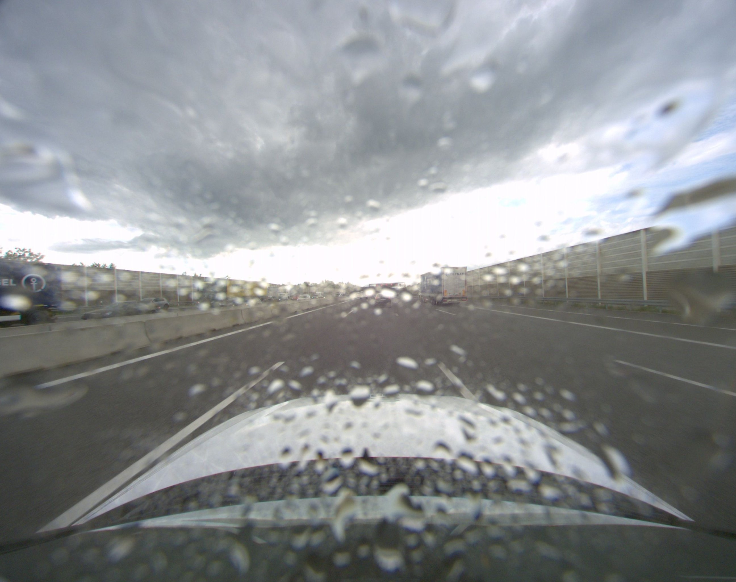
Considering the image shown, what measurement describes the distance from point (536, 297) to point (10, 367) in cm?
3521

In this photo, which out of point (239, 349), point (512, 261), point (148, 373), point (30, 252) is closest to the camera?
point (148, 373)

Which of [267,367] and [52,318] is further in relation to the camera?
[52,318]

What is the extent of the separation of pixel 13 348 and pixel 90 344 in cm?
143

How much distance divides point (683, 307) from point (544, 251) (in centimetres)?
1487

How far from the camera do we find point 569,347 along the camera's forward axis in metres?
7.18

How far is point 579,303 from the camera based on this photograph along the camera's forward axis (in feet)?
81.3

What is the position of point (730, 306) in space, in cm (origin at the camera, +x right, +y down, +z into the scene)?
(1732, 84, 1335)

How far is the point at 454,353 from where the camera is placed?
265 inches

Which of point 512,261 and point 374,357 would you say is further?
point 512,261

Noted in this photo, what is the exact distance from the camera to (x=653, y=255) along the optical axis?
750 inches

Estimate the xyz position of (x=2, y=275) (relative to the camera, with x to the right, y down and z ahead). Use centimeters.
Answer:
(-2064, -76, 1534)

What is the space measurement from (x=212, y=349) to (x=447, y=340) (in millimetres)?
6847

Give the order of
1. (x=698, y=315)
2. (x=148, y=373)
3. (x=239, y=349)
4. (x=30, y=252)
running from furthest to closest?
1. (x=30, y=252)
2. (x=698, y=315)
3. (x=239, y=349)
4. (x=148, y=373)

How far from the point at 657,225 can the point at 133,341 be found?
94.8 feet

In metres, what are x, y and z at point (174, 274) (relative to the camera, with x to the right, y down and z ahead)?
(-36.86, -2.64, 51.19)

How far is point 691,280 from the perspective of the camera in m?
16.7

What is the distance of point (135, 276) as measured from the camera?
43010 millimetres

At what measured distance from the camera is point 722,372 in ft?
16.0

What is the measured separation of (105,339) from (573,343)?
12.6 m

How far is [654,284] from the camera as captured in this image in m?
18.9

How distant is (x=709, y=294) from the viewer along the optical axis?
15825 millimetres

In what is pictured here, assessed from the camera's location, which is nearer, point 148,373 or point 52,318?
point 148,373
